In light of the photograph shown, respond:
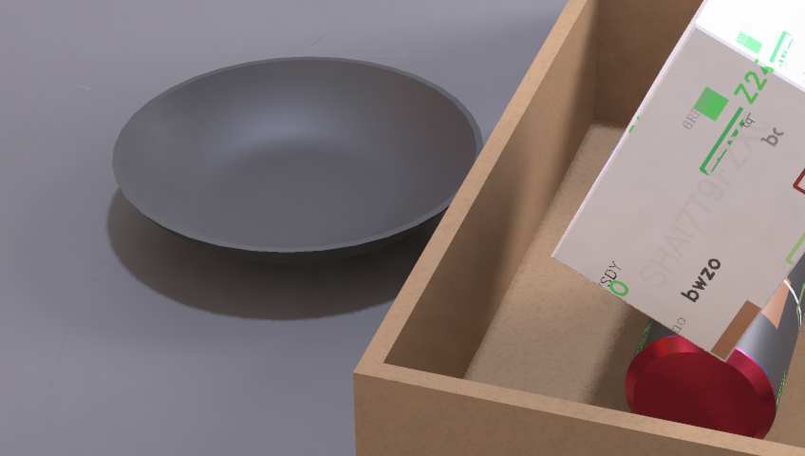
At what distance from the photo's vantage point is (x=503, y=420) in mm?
597

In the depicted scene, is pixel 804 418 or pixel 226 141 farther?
pixel 226 141

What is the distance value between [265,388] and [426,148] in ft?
0.531

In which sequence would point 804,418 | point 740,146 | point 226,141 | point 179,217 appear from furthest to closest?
1. point 226,141
2. point 179,217
3. point 804,418
4. point 740,146

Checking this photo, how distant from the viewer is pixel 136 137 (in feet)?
2.700

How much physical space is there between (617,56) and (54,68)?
27.3cm

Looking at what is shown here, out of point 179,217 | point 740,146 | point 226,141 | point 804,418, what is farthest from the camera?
point 226,141

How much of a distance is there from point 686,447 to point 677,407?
87mm

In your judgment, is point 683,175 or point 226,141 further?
point 226,141

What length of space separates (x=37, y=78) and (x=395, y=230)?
0.813ft

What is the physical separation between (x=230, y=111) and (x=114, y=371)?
171 mm

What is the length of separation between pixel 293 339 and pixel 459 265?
92 mm

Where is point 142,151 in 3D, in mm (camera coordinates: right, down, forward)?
(-111, -33, 822)

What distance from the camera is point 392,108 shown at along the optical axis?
2.811ft

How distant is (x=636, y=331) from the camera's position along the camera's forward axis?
74.2cm

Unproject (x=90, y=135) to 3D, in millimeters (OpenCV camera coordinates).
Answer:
(-142, -42, 874)

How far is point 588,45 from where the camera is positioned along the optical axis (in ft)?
2.736

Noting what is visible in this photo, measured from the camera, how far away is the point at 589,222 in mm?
613

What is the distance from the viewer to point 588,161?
0.845 metres

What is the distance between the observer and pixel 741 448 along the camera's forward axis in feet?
1.884

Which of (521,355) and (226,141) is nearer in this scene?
(521,355)

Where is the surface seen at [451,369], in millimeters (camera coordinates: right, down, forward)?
(18, 51, 699)

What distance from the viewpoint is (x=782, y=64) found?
575mm
